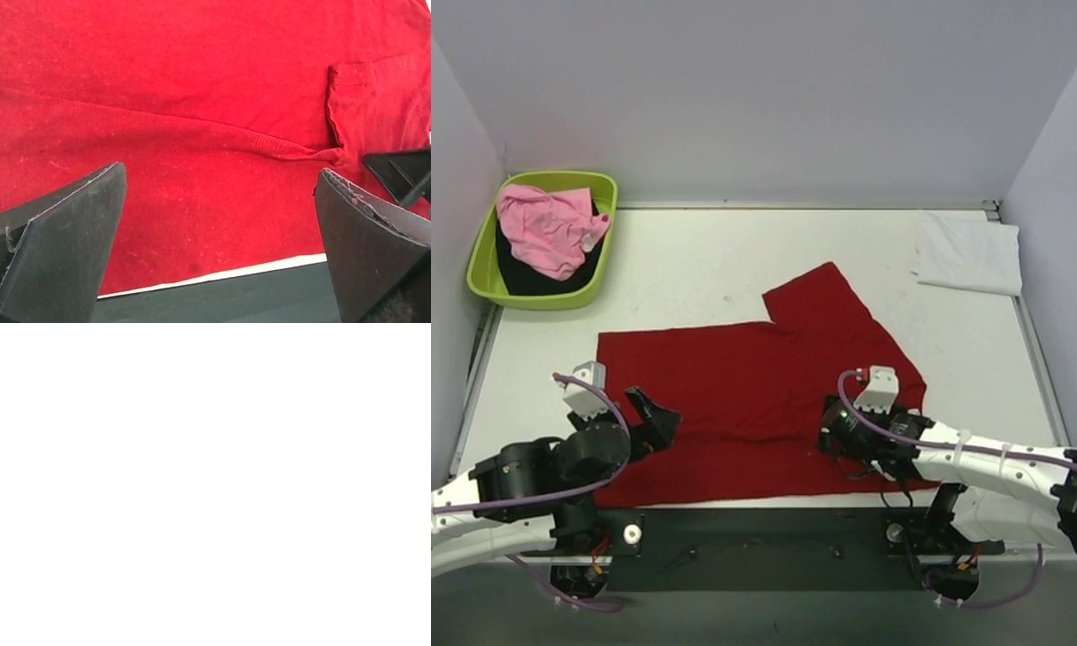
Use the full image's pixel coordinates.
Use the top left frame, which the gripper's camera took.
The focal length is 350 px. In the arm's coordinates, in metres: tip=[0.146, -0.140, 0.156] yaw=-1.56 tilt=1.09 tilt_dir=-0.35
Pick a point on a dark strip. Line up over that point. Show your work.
Dark strip: pixel (215, 305)
Where the gripper would land: (122, 167)
Gap right in the image ≈ 0.086 m
Gap up in the image ≈ -0.122 m
Image right, in the arm's axes = (cos(yaw), sin(yaw)) = (cos(-1.56), sin(-1.56)) = (0.011, -1.000)
Image up, in the arm's axes = (-sin(yaw), cos(yaw)) = (1.000, 0.011)
Move = gap right × image right + gap up × image up = 0.086 × (0.011, -1.000) + (-0.122) × (1.000, 0.011) = (-0.121, -0.087) m
New position = tip + move = (0.146, -0.140) + (-0.121, -0.087) = (0.025, -0.227) m
Distance to move = √((-0.121)² + (-0.087)²) = 0.149 m
Already lined up (within 0.02 m)? 0.149 ≥ 0.02, so no
